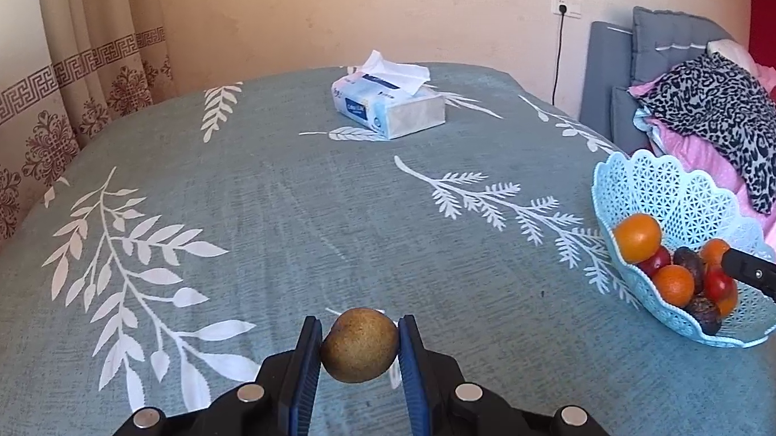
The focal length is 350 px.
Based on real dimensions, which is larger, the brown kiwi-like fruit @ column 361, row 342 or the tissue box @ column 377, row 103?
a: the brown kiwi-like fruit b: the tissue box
b
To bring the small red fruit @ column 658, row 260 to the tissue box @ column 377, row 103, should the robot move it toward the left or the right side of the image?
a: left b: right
a
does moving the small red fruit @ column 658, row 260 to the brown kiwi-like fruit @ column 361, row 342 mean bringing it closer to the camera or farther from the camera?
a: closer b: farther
a
